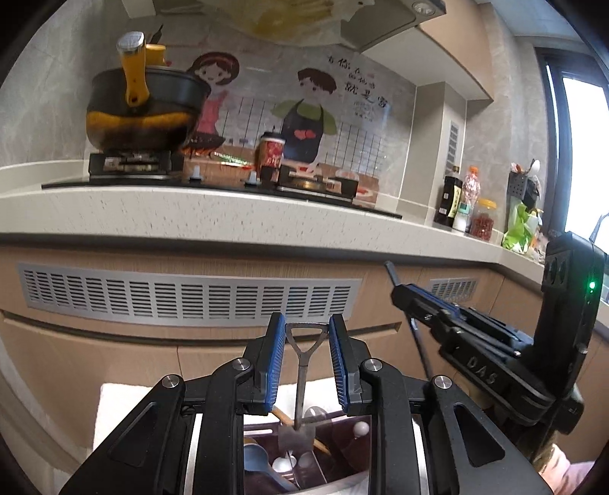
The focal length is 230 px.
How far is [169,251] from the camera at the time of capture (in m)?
0.252

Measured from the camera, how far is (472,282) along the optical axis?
561mm

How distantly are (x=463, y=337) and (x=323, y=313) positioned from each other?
0.918 ft

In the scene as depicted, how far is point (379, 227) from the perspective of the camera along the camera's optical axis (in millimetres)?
324

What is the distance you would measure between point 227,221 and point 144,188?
0.104 meters

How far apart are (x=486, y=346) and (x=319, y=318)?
29.3cm

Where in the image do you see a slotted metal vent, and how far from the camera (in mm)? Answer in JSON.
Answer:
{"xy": [186, 297], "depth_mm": 279}

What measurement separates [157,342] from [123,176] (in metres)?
0.349

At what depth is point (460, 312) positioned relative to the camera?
0.158 meters

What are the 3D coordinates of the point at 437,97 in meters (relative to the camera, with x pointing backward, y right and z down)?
(-0.765, 0.614, -0.742)

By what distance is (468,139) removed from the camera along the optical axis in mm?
823

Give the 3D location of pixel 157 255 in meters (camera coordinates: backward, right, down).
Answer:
(-0.248, -0.182, -0.002)

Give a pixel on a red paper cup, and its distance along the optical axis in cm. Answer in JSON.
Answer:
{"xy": [271, 152], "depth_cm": 70.6}

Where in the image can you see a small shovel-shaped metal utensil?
(303, 365)

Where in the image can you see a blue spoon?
(259, 462)

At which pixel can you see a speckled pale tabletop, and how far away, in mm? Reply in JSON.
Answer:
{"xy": [228, 217], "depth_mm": 244}

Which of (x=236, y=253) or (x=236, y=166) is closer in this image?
(x=236, y=253)

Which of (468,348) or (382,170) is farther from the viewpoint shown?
(382,170)

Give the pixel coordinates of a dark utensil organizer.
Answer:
(342, 457)

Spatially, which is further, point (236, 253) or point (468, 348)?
point (236, 253)

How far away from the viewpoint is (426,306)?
15.1cm

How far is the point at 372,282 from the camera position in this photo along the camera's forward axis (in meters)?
0.390

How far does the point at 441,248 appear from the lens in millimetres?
399
